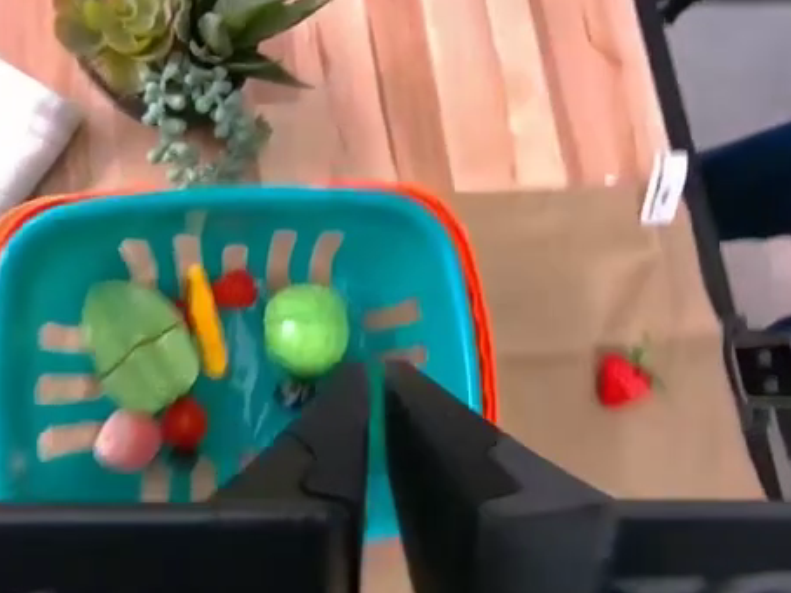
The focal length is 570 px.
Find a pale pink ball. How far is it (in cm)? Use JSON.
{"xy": [129, 436], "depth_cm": 29.7}
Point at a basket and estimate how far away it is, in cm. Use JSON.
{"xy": [284, 232], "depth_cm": 30.1}
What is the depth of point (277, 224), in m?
0.290
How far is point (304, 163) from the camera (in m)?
0.370
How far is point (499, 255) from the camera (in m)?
0.383
